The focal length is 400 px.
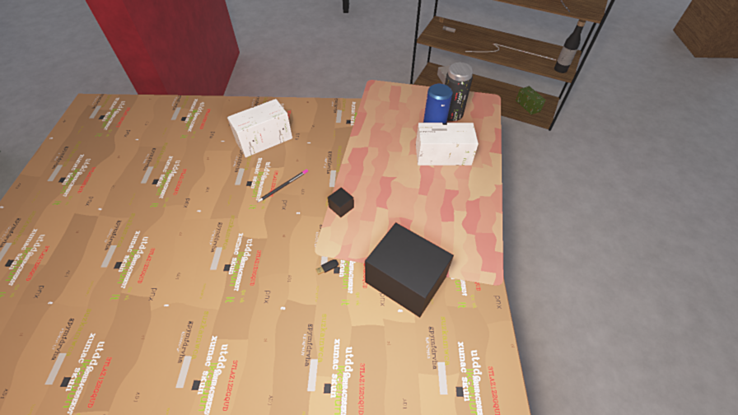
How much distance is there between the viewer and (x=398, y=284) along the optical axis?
0.65m

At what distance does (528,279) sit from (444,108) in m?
0.93

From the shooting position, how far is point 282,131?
3.034 feet

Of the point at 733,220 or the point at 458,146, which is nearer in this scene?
the point at 458,146

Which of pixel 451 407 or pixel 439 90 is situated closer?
pixel 451 407

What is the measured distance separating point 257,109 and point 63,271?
49.1 cm

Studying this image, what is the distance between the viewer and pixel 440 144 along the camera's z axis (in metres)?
0.85

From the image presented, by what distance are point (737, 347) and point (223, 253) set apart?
170.4 cm

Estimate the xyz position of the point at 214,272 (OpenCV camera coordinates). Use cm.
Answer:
(-28.8, 12.1, 74.3)

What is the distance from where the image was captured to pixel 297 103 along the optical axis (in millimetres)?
1035

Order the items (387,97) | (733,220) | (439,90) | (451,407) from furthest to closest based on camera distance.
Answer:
(733,220) > (387,97) > (439,90) > (451,407)

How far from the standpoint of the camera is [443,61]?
7.768ft

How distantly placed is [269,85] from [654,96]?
83.32 inches

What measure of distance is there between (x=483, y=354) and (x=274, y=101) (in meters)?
0.69

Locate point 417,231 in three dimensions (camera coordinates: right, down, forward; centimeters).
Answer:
(9.7, 4.9, 79.8)

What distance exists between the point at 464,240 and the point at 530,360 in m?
0.80

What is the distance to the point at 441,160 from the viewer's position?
894 millimetres

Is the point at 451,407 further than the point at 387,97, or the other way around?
the point at 387,97

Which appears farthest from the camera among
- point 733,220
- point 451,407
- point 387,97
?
point 733,220

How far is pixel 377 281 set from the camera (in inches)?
27.21

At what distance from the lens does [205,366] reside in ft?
2.11

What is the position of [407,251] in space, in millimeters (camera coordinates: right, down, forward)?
(65, 75, 674)

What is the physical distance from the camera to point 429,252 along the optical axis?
2.210 feet
